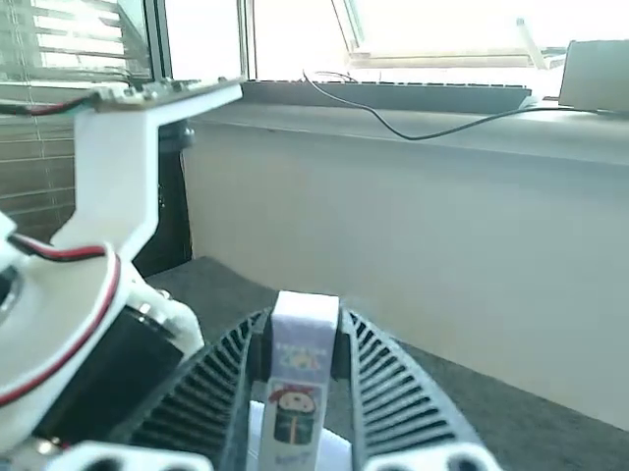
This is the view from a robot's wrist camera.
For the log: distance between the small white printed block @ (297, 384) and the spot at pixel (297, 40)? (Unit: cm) roughly 62.9 centimetres
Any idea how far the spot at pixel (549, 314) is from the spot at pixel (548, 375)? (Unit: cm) roughly 6.6 centimetres
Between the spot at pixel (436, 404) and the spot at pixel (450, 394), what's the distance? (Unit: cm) roughly 39.9 centimetres
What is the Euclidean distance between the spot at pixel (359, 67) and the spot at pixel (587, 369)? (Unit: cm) roughly 50.9 centimetres
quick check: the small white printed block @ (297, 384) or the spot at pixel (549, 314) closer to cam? the small white printed block @ (297, 384)
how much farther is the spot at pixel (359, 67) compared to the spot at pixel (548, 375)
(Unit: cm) roughly 24.6 centimetres
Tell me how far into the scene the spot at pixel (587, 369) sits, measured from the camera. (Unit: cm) roughly 41.5 centimetres
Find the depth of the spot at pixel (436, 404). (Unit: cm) roughly 8.8 centimetres
